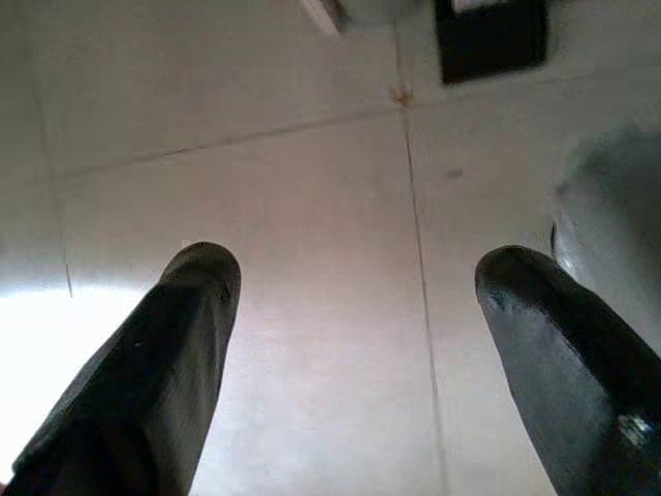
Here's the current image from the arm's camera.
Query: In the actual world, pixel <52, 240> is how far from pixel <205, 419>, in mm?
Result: approx. 941 mm
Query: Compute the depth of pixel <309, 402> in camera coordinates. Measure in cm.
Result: approx. 69.5 cm
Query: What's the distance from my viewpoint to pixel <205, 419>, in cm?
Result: approx. 7.6 cm
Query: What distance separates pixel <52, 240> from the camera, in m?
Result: approx. 0.843 m
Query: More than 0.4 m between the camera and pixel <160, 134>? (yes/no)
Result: yes
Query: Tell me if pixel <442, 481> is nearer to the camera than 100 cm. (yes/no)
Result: yes
